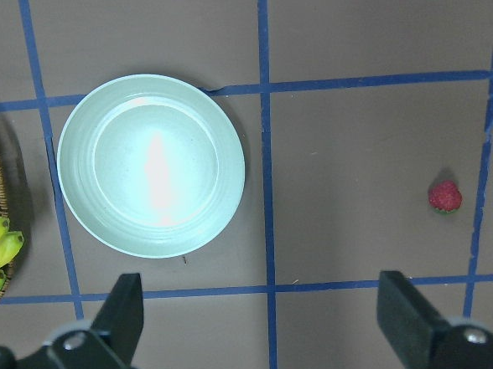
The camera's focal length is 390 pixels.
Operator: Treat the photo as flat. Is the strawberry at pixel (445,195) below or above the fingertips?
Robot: above
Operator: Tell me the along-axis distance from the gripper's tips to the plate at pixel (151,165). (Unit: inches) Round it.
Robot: about 11 in
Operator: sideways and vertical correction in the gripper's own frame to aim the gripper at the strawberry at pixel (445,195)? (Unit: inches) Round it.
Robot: 8 in right, then 1 in down
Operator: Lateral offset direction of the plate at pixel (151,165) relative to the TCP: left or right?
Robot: left
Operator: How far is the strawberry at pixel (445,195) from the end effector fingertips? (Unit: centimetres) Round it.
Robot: about 33 cm
